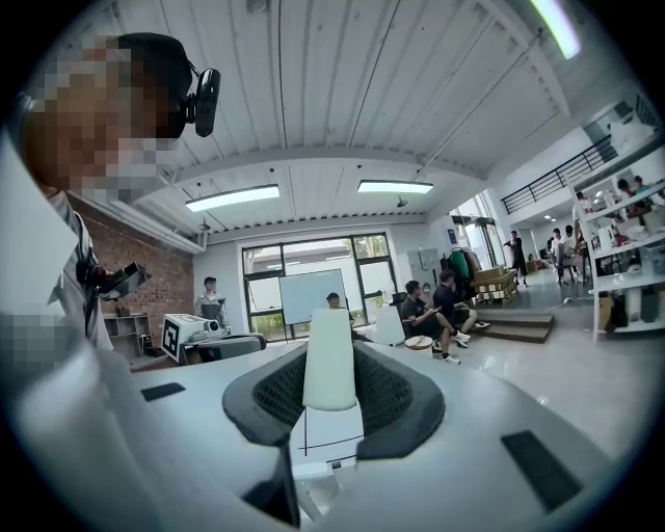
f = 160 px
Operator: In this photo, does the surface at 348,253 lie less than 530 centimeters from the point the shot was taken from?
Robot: Yes
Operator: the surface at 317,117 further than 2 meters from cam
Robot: No
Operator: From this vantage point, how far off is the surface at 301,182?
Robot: 211.5 centimeters
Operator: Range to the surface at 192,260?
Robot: 281.7 centimeters
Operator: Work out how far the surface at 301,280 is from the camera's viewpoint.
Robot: 285.0 centimeters
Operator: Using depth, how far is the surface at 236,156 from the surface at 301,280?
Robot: 214.9 centimeters
